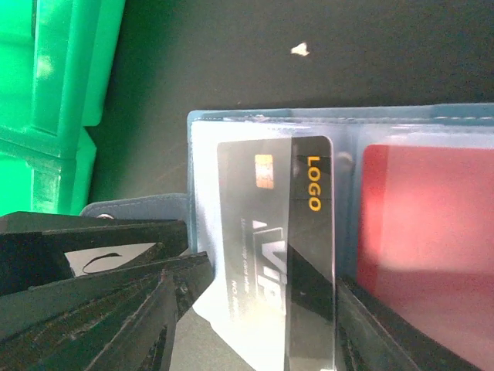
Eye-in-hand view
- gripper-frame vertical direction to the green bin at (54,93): up
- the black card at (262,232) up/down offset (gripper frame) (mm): up 14
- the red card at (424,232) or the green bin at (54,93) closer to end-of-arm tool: red card
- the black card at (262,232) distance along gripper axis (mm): 13
